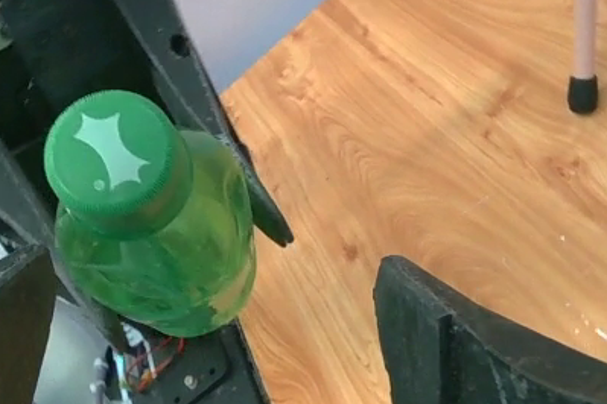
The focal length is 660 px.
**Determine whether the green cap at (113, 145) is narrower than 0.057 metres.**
yep

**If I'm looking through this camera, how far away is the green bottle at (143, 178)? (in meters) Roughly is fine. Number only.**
0.14

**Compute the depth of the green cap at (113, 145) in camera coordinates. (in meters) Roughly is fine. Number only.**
0.14

